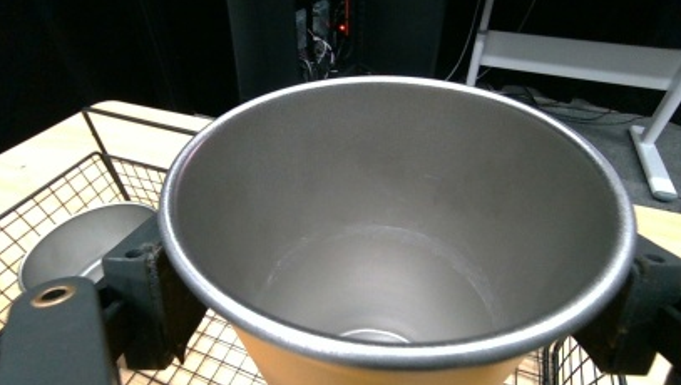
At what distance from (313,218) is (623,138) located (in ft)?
6.140

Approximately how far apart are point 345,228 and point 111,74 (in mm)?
1456

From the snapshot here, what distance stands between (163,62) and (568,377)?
1460 mm

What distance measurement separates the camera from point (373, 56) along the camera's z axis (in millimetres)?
1779

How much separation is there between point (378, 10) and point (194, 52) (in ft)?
2.643

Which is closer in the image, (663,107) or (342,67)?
(663,107)

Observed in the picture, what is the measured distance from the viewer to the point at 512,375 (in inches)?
9.07

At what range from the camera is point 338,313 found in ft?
0.451

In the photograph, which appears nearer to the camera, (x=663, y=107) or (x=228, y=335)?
(x=228, y=335)

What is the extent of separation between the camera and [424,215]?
119 mm

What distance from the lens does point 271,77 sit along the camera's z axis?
1.414m

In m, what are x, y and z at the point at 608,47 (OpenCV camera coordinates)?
(0.989, -0.535, 1.332)

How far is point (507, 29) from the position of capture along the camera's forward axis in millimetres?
1633

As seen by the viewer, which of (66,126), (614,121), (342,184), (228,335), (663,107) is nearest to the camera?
(342,184)

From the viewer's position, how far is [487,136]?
0.094m

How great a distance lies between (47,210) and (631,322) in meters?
0.457

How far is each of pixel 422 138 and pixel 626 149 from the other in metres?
1.785

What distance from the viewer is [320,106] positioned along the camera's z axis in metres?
0.100

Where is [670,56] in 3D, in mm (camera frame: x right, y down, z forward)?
(1167, -483, 1280)

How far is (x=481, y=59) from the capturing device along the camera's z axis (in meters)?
1.513

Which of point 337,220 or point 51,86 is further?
point 51,86

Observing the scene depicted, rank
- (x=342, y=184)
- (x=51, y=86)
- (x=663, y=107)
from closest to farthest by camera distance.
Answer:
(x=342, y=184) → (x=51, y=86) → (x=663, y=107)

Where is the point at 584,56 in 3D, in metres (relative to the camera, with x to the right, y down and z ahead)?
(0.930, -0.520, 1.372)
